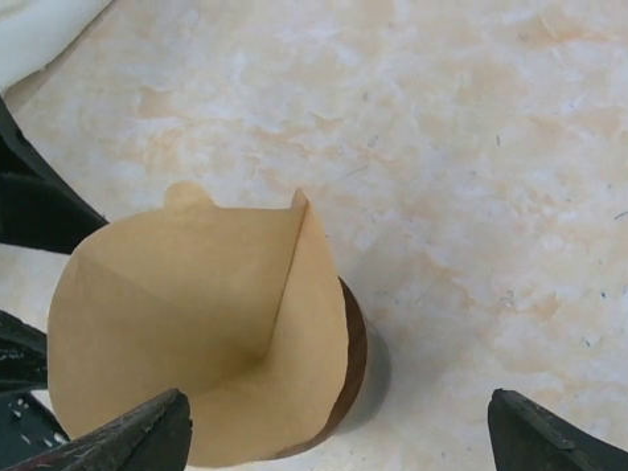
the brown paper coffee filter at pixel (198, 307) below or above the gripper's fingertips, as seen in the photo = above
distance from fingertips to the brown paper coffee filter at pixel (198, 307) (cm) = 9
